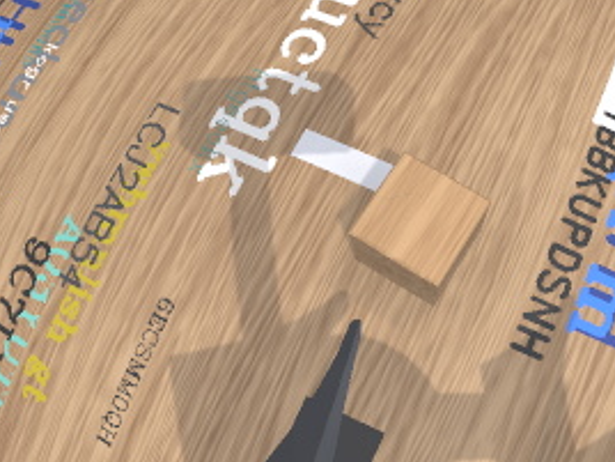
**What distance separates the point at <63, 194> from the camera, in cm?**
25.2 centimetres.

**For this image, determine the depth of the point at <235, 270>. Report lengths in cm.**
22.9 centimetres.

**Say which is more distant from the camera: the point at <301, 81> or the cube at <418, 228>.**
The point at <301, 81>.

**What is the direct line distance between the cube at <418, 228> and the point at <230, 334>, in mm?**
81 millimetres.

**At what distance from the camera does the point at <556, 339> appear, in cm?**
20.1 centimetres.

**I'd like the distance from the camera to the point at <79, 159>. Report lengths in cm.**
25.6 centimetres.

